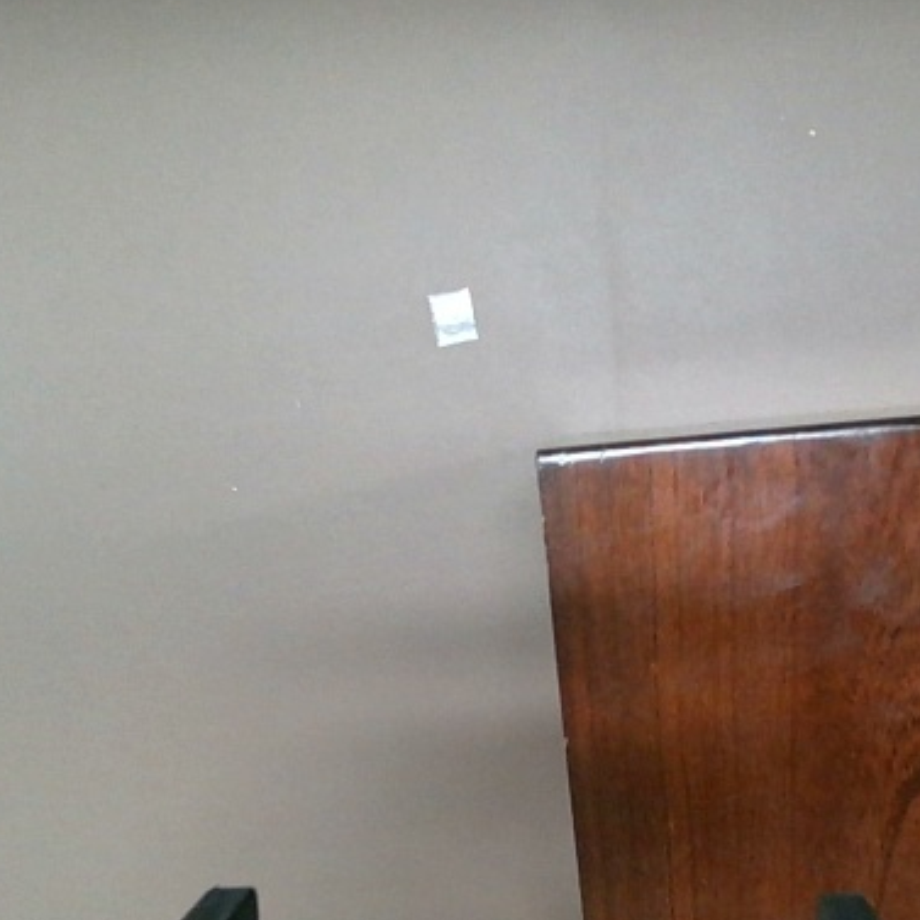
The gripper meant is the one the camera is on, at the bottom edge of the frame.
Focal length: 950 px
Question: Which way is the small white scrap seen at (455, 318), left or right of the gripper jaws?
Answer: Left

Question: up/down in my cam frame to face the small white scrap seen at (455, 318)
Answer: Up

Question: Along the viewing direction, how far away is the small white scrap seen at (455, 318)?
Answer: 21.5 inches

